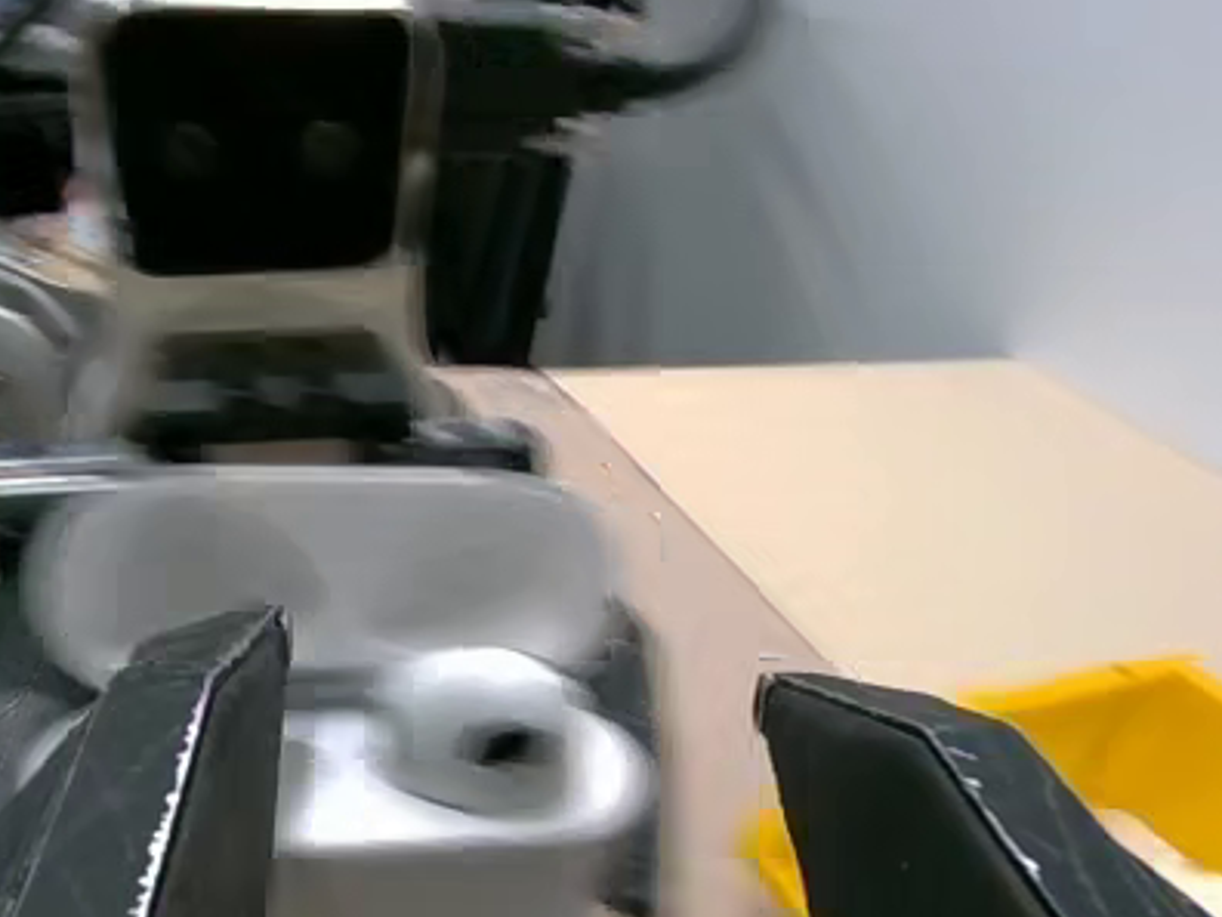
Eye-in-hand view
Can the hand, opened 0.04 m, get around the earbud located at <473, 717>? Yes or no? Yes
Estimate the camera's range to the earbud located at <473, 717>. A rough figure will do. 11 cm
